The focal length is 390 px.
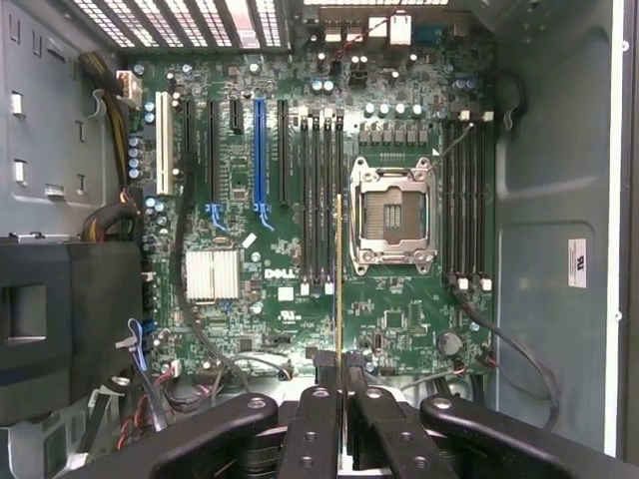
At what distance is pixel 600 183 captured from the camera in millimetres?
225

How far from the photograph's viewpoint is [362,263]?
0.348 m

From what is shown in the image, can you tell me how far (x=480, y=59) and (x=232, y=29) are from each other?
21.6cm

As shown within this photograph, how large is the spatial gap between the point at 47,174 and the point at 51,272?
0.232 feet

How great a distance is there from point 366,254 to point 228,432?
267mm

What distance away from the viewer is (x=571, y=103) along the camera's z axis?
0.824 ft

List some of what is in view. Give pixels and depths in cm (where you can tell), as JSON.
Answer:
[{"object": "empty CPU socket", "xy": [391, 214], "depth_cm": 34.7}, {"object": "ram", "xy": [339, 280]}]

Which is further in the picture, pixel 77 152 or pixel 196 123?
pixel 196 123

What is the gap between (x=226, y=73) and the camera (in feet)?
1.129

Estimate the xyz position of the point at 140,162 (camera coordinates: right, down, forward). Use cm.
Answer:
(-15.7, -7.2, 34.4)

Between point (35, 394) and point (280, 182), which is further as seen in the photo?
point (280, 182)

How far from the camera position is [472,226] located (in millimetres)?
349

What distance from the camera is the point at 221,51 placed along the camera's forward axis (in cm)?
33.9

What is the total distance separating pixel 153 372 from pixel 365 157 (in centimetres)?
27.2

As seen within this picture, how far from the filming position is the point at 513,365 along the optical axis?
32.3cm

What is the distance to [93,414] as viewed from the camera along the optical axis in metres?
0.294

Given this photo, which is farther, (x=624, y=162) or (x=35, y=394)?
(x=35, y=394)

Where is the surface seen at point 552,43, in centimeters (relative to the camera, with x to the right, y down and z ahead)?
(16.2, -13.9, 27.0)
